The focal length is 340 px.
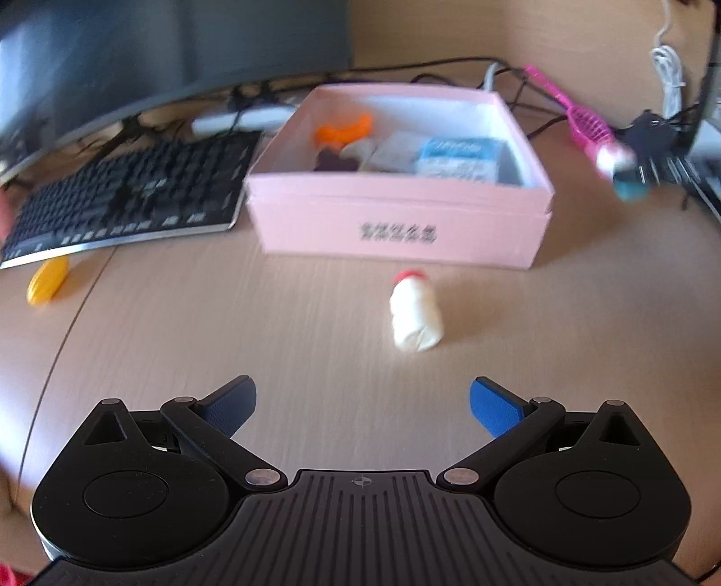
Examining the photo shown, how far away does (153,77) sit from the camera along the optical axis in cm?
27.8

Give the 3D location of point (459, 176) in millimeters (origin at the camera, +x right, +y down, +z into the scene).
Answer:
(72, -89, 226)

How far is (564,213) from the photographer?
268 mm

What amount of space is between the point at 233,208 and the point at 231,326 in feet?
0.353

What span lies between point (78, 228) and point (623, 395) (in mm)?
497

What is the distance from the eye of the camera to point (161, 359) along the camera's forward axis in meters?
0.200

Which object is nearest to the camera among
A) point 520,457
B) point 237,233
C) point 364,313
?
point 520,457

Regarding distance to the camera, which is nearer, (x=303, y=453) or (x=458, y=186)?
(x=303, y=453)

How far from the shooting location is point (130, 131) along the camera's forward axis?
385 millimetres

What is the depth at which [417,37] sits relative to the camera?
343 mm

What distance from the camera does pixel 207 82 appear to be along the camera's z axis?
29.1cm

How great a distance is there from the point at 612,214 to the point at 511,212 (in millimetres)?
184

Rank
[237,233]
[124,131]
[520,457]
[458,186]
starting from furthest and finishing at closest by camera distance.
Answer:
[124,131]
[237,233]
[458,186]
[520,457]

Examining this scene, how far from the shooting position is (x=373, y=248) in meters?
0.234

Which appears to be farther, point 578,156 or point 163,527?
point 578,156

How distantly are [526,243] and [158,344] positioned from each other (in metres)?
0.264

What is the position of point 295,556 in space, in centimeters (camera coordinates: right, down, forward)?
(-1.0, 4.0, 4.2)

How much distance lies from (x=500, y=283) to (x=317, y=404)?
0.146 metres

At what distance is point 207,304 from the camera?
225mm

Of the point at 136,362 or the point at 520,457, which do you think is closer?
the point at 520,457

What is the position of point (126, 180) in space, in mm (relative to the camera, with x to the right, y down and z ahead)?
(-251, -129, 285)

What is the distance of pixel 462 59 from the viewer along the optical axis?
316mm
